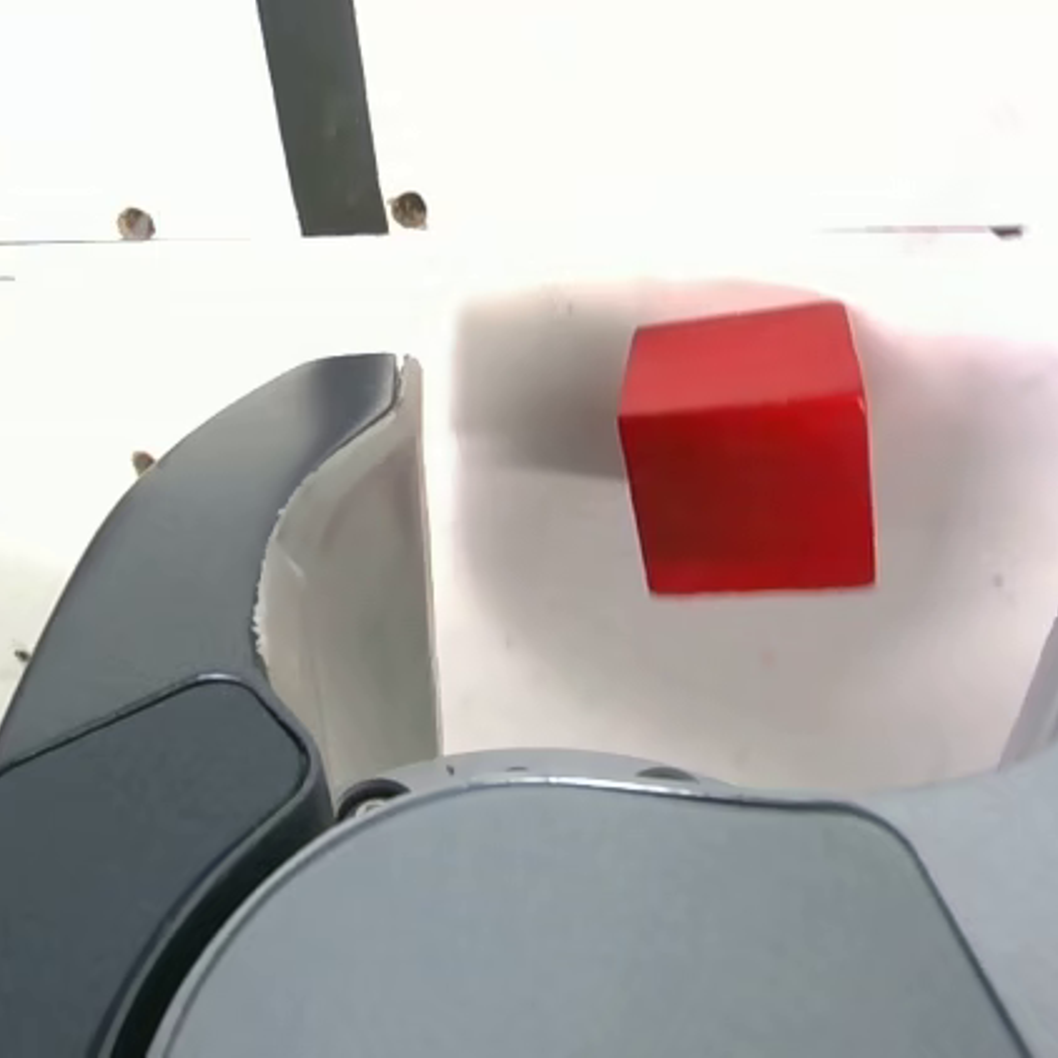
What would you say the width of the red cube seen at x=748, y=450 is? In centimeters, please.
4.0 centimeters

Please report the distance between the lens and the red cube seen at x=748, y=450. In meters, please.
0.167 meters

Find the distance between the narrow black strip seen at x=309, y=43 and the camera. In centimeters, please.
19.0 centimeters

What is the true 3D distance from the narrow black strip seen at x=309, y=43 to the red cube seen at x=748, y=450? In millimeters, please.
113 millimeters

